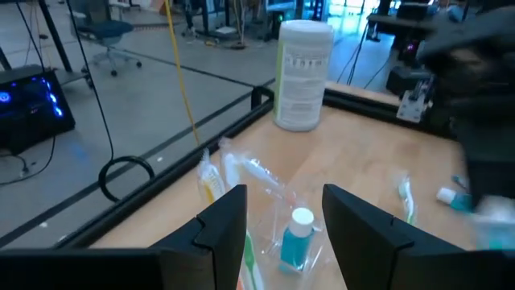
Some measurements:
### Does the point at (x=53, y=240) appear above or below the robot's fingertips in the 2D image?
The point at (x=53, y=240) appears below the robot's fingertips in the 2D image.

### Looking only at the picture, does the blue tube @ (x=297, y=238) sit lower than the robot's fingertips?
Yes.

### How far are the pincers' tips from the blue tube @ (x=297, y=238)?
The blue tube @ (x=297, y=238) is 18.0 centimeters away.

